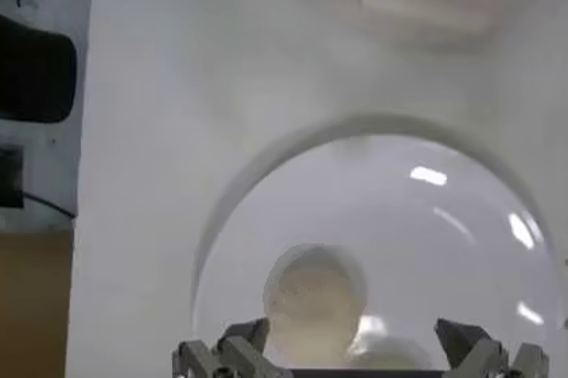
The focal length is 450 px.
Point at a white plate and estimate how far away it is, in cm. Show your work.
Pixel: (389, 201)
Edge pixels: (210, 249), (549, 254)
Span in the image = sqrt((549 - 210)**2 + (254 - 249)**2) = 339 px
Real span ~ 28.9 cm
Distance = focal length * real span / span in the image = 450 * 28.9 / 339 = 38.4 cm
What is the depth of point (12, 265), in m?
1.05
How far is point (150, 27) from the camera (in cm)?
37.3
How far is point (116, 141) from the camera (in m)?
0.37
